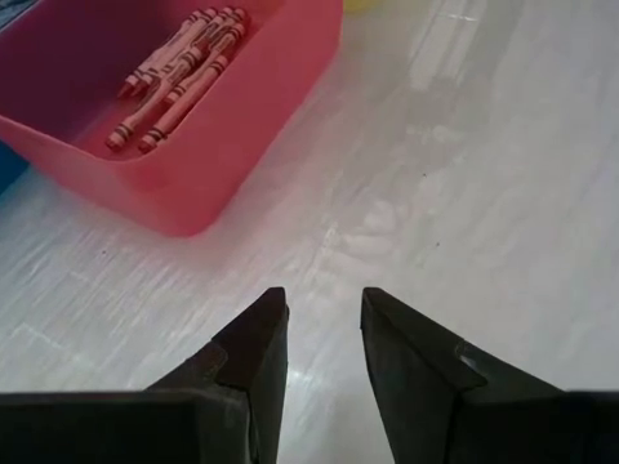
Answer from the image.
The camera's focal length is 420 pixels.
The camera sees the spot at 535,62 at a depth of 9.9 inches.
The spot at 535,62 lies at a distance from the spot at 579,326 of about 6.4 inches.
The estimated distance from the spot at 157,409 to the spot at 502,31 is 12.0 inches.
